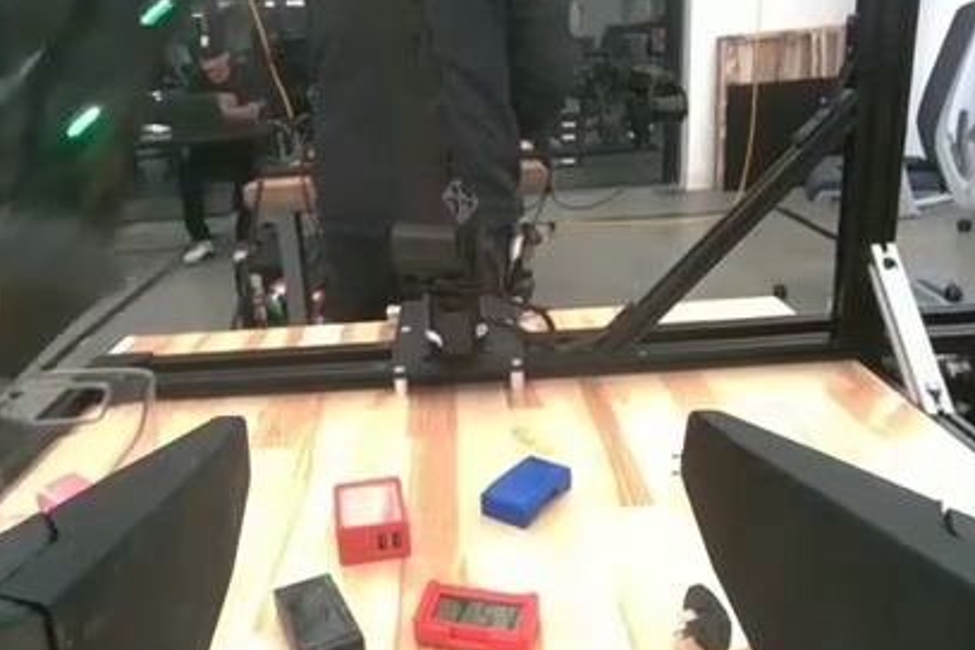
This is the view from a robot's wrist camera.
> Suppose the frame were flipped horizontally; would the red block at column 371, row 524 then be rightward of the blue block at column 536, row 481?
yes
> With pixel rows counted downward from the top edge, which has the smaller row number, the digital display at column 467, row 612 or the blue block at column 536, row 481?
the blue block
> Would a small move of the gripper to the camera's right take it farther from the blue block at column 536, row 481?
no
